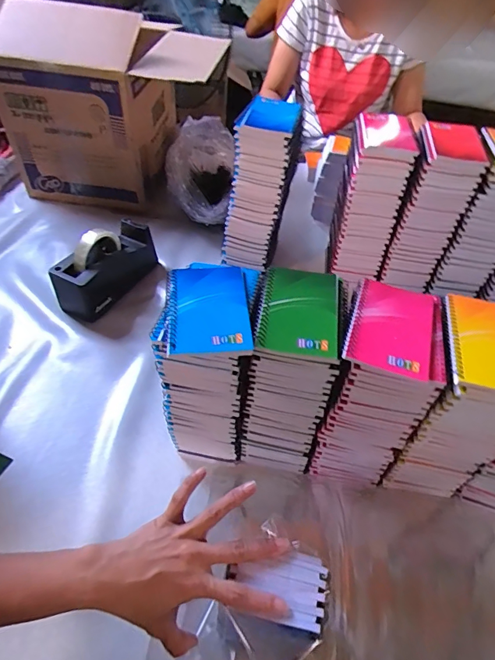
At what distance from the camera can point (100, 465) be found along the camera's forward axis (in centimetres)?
57.4

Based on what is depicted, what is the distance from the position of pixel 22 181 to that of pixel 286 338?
86.5 cm

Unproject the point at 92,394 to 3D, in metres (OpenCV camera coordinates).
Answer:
(-0.233, 0.098, 0.639)

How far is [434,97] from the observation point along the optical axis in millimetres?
1737

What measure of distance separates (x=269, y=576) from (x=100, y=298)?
51.9 centimetres

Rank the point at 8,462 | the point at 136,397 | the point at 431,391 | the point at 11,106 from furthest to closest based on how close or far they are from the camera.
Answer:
the point at 11,106, the point at 136,397, the point at 8,462, the point at 431,391

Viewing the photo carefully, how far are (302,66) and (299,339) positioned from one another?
1043mm

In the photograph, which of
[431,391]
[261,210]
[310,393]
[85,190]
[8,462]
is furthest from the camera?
[85,190]

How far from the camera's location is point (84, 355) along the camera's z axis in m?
0.684

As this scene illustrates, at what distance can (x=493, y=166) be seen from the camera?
632 mm

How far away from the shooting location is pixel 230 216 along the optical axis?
0.772 metres

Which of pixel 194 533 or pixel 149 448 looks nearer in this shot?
pixel 194 533

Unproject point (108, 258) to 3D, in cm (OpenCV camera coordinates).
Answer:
(-24.0, -12.3, 73.3)

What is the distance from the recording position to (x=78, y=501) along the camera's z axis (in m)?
0.541

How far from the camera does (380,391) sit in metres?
0.435

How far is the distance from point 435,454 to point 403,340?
162 mm

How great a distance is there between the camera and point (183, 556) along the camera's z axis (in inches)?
14.41

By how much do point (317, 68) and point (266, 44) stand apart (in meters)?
0.972

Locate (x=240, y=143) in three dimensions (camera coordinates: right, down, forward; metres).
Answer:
(-0.011, -0.301, 0.683)

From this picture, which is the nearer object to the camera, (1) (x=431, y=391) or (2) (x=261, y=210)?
(1) (x=431, y=391)

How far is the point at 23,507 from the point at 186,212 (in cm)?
59.2

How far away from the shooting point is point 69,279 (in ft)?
2.256
